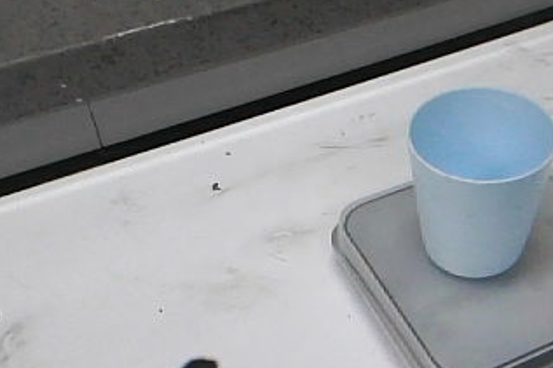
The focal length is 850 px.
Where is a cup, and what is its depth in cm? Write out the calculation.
Location: (480, 142)
Opposite edges: (482, 88), (482, 276)
Size in the image = 276 - 88 = 188 px
Real size ≈ 9.9 cm
Distance = focal length · real size / size in the image = 850 · 9.9 / 188 = 44.8 cm
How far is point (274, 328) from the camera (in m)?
0.489
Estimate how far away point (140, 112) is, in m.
0.588
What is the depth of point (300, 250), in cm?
53.3
